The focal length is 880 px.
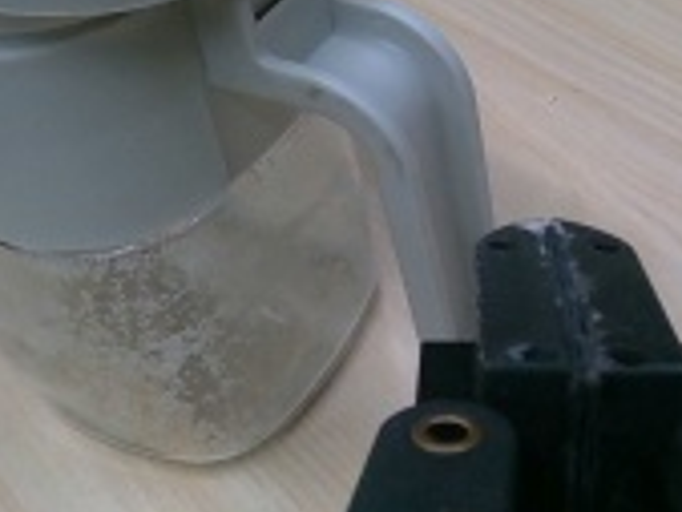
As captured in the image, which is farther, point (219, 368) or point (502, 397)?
point (219, 368)

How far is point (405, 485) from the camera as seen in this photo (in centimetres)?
6.6

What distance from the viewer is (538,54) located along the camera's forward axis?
0.271 meters

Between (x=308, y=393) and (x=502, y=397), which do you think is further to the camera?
(x=308, y=393)

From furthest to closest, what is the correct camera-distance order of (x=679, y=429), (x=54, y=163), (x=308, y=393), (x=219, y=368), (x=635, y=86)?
1. (x=635, y=86)
2. (x=308, y=393)
3. (x=219, y=368)
4. (x=54, y=163)
5. (x=679, y=429)

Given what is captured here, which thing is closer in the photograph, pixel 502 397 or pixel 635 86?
pixel 502 397

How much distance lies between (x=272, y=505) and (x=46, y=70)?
10.1 cm

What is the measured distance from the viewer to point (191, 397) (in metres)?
0.171

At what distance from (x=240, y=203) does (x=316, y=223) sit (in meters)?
0.026

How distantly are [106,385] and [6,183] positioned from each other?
0.053 meters

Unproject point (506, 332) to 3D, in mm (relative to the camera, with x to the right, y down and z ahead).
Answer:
(16, 7, 82)

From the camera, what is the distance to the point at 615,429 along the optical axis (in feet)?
0.241

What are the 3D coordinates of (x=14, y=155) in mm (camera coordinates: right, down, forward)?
(-43, -14, 125)

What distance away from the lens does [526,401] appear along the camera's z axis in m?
0.076

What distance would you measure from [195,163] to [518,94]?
5.85 inches

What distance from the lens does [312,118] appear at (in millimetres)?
161

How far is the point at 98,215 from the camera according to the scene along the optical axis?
0.439 feet

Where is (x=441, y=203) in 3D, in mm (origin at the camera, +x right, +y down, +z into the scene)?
(15, -7, 124)

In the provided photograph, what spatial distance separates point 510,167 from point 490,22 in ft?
0.243

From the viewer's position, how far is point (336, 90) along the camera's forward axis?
123 mm

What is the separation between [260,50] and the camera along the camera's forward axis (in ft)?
0.400

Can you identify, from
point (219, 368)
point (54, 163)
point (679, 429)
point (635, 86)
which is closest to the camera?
point (679, 429)
